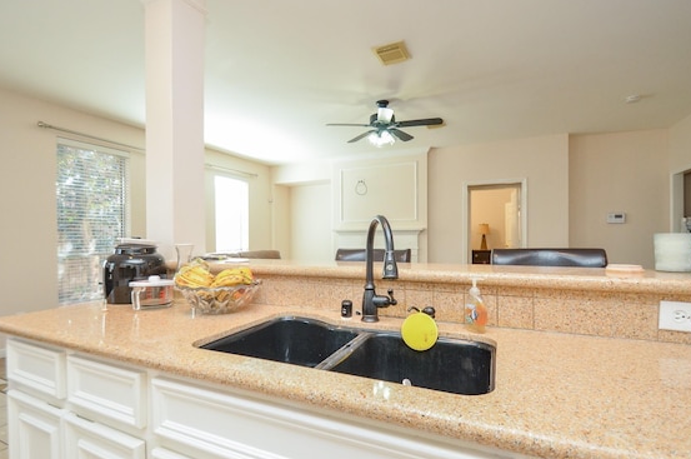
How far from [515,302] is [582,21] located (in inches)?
87.4

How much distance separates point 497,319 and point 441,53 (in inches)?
88.5

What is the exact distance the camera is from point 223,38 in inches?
92.9

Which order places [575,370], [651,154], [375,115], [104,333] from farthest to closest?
[651,154] → [375,115] → [104,333] → [575,370]

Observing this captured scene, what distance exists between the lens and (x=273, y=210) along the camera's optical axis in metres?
6.58

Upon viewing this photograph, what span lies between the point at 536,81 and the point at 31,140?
15.7 feet

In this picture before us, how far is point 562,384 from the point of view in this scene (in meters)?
0.64

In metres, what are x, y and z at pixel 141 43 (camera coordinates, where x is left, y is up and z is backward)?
(1.47, 1.34, -2.40)

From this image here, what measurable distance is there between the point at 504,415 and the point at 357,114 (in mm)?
3724

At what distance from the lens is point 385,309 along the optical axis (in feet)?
3.89

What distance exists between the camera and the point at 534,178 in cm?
476

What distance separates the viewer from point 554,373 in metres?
0.69

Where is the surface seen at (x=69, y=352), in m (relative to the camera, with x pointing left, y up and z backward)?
(0.78, -0.34, -0.95)

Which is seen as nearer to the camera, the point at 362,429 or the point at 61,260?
the point at 362,429

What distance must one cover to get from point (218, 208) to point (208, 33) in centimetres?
353

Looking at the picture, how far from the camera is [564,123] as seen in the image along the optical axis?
4180 millimetres

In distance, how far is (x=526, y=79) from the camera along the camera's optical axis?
3.02 meters

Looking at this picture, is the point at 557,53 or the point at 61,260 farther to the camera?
the point at 61,260

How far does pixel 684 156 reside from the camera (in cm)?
400

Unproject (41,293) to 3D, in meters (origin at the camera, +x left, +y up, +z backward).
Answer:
(3.00, -0.63, -3.32)

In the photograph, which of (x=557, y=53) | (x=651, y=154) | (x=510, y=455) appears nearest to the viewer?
(x=510, y=455)

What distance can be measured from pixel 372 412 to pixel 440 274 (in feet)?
2.01

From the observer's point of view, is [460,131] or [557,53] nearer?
[557,53]
